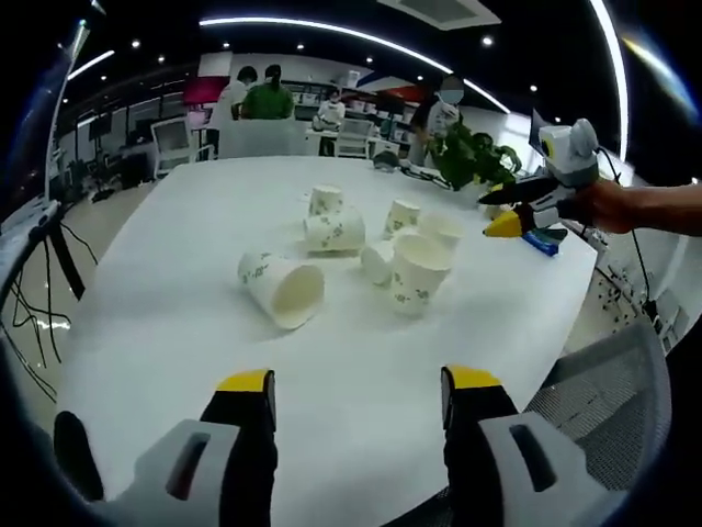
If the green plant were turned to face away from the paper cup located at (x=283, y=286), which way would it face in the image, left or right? right
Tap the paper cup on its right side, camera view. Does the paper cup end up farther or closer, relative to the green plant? farther
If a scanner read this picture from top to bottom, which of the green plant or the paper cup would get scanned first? the green plant
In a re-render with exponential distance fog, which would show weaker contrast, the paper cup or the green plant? the green plant
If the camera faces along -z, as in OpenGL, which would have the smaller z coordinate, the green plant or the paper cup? the green plant
